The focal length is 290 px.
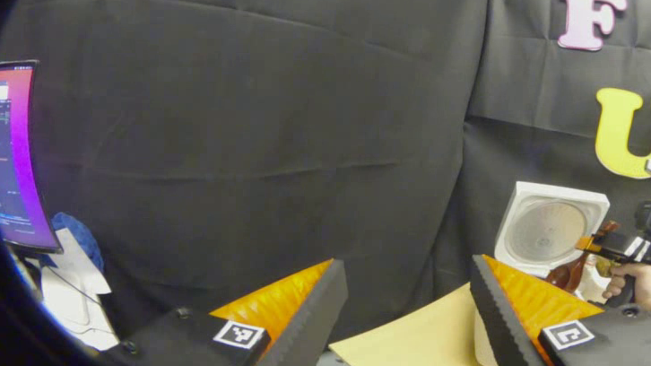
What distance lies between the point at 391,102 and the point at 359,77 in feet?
0.533

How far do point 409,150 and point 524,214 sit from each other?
1.684 ft

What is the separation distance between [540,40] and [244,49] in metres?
1.134

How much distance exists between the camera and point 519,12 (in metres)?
0.845

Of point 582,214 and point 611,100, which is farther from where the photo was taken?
point 611,100

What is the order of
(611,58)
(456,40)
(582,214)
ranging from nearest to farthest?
1. (582,214)
2. (611,58)
3. (456,40)

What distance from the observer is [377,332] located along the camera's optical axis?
61.1 centimetres

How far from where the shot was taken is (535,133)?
86.4cm

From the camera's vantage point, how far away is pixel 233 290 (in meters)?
0.774

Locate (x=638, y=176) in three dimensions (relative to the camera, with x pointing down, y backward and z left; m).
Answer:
(0.039, -0.526, -1.019)

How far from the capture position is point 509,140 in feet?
3.146

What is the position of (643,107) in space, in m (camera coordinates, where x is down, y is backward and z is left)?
(-0.242, -0.474, -1.045)

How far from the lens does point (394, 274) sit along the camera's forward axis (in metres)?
1.155

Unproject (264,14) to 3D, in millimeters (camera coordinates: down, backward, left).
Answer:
(-427, -560, 176)

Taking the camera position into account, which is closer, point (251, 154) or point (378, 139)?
point (251, 154)

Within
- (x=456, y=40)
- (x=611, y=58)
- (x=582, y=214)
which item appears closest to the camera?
(x=582, y=214)

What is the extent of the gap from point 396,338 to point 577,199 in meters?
0.570

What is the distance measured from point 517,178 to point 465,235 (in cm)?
38.7

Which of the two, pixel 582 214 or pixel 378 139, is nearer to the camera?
pixel 582 214

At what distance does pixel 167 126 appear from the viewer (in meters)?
0.552

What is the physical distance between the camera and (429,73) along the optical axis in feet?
3.004

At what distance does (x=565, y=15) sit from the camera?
26.19 inches

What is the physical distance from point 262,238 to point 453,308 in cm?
57.4
